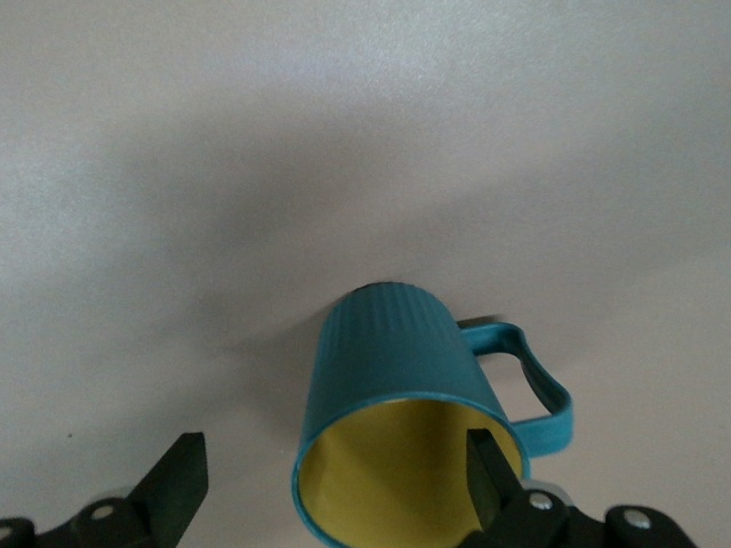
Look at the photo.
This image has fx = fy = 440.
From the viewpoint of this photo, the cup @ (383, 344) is 17.0 centimeters away.
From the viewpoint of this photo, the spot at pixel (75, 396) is 24.8 centimeters away.
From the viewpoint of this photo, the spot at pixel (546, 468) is 28.1 centimeters away.
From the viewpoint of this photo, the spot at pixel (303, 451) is 14.6 centimeters away.
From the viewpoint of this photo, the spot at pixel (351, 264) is 22.3 centimeters away.
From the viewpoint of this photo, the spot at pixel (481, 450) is 13.2 centimeters away.
